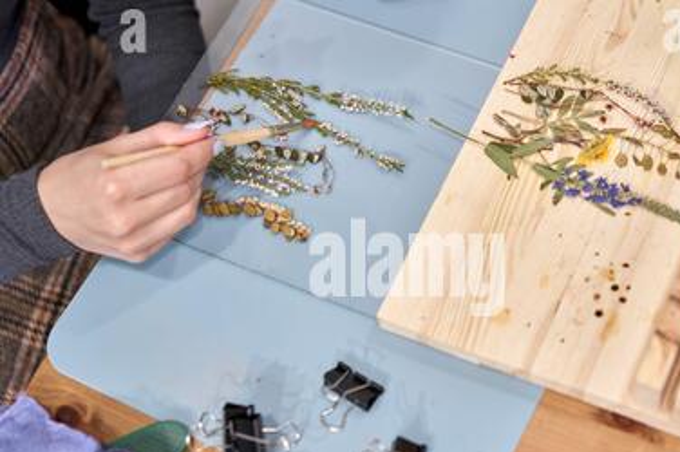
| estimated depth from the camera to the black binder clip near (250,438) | 1015 mm |
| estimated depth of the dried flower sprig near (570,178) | 1079 mm |
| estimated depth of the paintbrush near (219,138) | 1098 mm |
